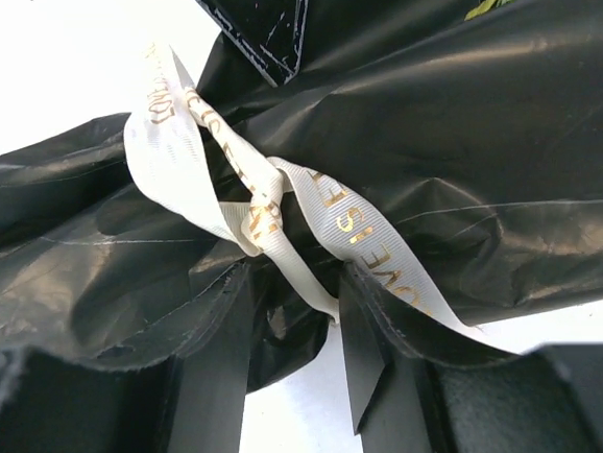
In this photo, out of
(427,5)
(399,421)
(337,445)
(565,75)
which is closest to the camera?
(399,421)

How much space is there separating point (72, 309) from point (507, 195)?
0.171 m

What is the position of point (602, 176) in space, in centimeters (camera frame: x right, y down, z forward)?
(10.2, -1.7, 13.7)

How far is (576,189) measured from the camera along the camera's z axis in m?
0.141

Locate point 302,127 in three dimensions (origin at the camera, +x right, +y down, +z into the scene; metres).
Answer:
(0.000, -0.035, 0.142)

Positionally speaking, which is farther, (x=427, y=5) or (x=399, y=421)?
(x=427, y=5)

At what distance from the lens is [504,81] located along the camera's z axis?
0.428 ft

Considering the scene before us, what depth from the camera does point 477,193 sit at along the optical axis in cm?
14.9

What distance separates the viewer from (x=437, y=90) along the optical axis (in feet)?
0.444

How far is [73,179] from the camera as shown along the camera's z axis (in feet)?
0.509

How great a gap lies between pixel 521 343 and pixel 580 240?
0.063 metres

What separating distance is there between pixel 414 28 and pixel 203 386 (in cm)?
15.4

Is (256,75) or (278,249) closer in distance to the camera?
(278,249)

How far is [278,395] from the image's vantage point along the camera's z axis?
18.7 centimetres

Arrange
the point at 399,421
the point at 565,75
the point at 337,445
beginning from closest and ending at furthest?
the point at 399,421 → the point at 565,75 → the point at 337,445

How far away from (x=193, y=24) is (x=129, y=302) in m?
0.174

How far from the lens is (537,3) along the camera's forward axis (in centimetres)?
12.4

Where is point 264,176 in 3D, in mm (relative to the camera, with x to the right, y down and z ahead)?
(-12, -16, 132)

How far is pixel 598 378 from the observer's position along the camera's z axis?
0.032m

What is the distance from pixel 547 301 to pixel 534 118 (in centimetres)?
6.4

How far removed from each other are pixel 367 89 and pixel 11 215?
0.144 meters

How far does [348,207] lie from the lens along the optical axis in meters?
0.140
